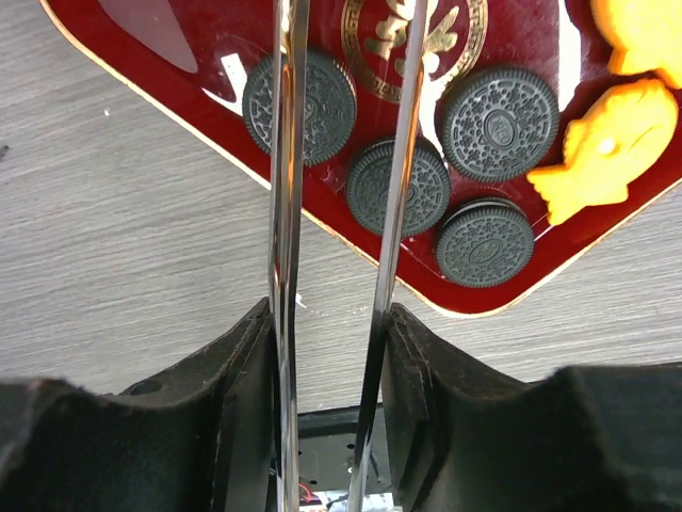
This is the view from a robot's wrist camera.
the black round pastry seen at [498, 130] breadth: 4.4 cm
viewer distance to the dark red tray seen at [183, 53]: 16.6 cm
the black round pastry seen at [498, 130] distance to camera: 16.4 cm
